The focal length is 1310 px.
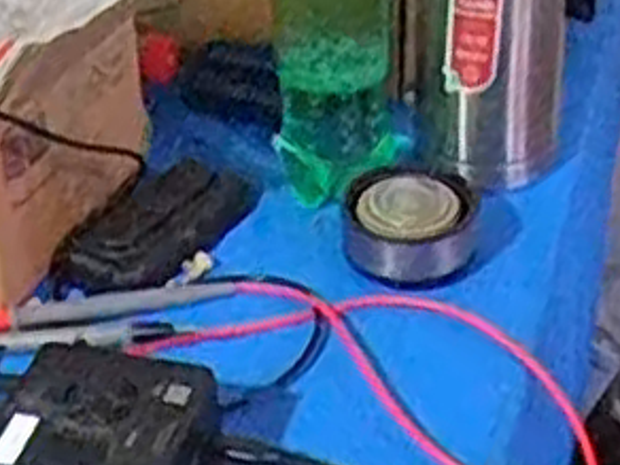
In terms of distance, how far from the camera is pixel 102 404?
517mm

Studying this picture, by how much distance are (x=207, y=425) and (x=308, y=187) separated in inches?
8.56

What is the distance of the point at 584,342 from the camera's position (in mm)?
967

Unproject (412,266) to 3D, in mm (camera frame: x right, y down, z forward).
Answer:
(50, 17, 643)

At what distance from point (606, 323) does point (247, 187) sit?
0.398 metres

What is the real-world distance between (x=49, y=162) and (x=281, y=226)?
0.127 metres

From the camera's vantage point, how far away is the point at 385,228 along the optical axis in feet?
2.115

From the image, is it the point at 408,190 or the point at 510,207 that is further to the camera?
the point at 510,207

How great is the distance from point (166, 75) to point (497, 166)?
8.01 inches

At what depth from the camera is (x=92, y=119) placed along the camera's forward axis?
2.191 feet

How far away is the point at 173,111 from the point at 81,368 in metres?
0.257

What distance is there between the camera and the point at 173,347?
600mm

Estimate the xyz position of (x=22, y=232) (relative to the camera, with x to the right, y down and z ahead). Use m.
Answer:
(-0.137, 0.000, 0.622)

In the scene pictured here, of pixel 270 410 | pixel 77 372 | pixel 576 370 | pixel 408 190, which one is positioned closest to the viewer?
pixel 77 372

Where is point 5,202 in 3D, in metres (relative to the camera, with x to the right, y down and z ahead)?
(-0.142, -0.014, 0.606)

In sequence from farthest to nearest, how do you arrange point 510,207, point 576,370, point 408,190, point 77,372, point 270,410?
point 576,370
point 510,207
point 408,190
point 270,410
point 77,372

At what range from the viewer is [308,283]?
2.169 ft

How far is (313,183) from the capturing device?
2.319 feet

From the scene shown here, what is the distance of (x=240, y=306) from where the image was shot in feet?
2.049

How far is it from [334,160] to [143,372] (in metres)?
0.210

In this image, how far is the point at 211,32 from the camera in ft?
2.584

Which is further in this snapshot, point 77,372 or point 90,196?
point 90,196
